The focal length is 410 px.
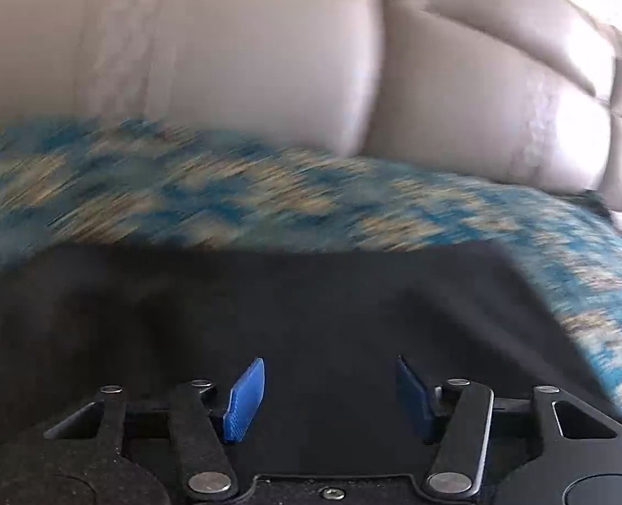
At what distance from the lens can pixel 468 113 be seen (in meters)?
0.590

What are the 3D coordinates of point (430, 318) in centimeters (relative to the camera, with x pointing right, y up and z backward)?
(7.5, -4.1, -24.7)

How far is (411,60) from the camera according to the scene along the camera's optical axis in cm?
54.6

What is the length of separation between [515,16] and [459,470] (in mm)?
766

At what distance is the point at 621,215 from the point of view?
0.838m

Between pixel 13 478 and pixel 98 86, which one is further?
pixel 98 86

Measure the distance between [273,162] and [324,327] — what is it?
0.261 meters

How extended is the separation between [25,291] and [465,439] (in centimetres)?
21.1

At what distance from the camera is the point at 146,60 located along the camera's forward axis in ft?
1.335

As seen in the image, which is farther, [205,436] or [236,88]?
[236,88]

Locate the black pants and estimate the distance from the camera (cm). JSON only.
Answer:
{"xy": [279, 315], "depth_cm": 21.5}

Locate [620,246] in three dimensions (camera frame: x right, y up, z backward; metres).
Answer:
(0.511, 0.014, -0.539)

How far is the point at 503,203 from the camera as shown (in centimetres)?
49.9

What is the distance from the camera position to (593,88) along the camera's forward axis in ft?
2.324

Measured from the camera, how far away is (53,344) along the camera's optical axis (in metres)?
0.164

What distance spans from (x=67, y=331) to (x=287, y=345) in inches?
4.43

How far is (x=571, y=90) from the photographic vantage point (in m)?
0.666

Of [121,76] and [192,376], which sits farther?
[121,76]
